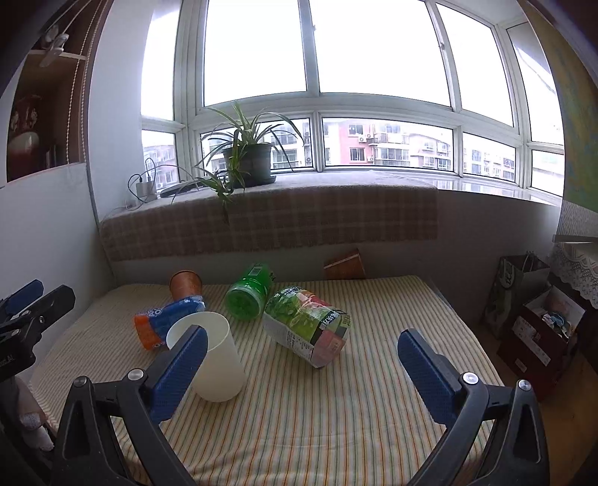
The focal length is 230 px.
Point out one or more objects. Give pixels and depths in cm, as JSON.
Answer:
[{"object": "cup", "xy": [211, 359], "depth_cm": 20.6}]

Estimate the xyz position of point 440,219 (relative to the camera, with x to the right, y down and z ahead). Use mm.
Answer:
(343, -98, 477)

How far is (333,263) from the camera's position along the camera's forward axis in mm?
497

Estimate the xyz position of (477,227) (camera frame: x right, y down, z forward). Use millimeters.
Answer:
(480, -87, 481)

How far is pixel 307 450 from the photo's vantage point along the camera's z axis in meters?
0.174

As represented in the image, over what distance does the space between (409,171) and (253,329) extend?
1.207 metres

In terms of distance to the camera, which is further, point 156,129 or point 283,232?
point 156,129

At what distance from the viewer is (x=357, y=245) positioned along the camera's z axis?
0.508 meters

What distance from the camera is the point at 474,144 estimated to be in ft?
3.413

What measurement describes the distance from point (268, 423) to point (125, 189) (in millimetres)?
820

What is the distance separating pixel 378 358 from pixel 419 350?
0.764 ft

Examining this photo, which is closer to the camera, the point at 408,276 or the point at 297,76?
the point at 408,276

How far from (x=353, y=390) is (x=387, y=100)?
1328 millimetres

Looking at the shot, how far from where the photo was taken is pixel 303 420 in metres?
0.209

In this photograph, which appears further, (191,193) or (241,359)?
(191,193)

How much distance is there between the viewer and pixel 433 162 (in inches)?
44.82

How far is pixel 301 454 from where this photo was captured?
0.558 feet

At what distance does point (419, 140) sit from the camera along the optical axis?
108.8 centimetres
